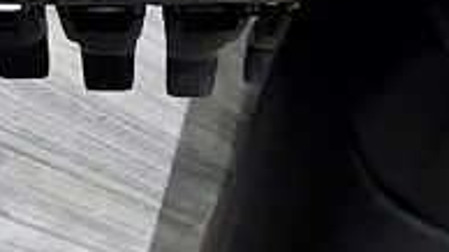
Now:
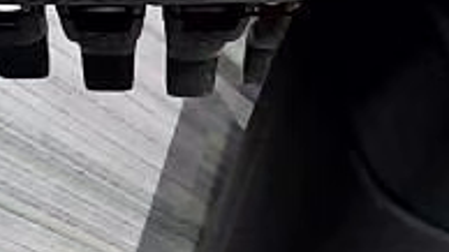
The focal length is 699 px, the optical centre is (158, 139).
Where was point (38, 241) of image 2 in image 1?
[66, 189]
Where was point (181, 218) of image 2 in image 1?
[206, 162]
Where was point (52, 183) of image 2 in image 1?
[77, 131]
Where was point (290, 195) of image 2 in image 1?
on the gripper
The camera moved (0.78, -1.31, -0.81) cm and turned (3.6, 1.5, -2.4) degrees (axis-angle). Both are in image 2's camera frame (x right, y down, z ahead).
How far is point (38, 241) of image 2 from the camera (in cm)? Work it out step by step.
Same point in image 1: (66, 189)
Lens distortion: small
Without the rotation = (66, 189) rotated by (-3.6, -1.5, 2.4) degrees = (44, 229)
Disparity in y = 229 - 241 = -12 px
Pixels from centre = 229 - 139 = 90 px
Depth = (focal length × move down - pixels from centre × move ahead) / disparity = (699 × (-1.31) - 90 × (-0.81)) / (-12) = (-915.69 - (-72.9)) / (-12) = -842.79 / (-12) = 70.2 cm
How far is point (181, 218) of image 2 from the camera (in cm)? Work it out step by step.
Same point in image 1: (206, 162)
Lens distortion: small
Without the rotation = (206, 162) rotated by (-3.6, -1.5, 2.4) degrees = (186, 208)
Disparity in y = 208 - 218 = -10 px
Pixels from centre = 208 - 139 = 69 px
Depth = (focal length × move down - pixels from centre × move ahead) / disparity = (699 × (-1.31) - 69 × (-0.81)) / (-10) = (-915.69 - (-55.89)) / (-10) = -859.8 / (-10) = 86.0 cm
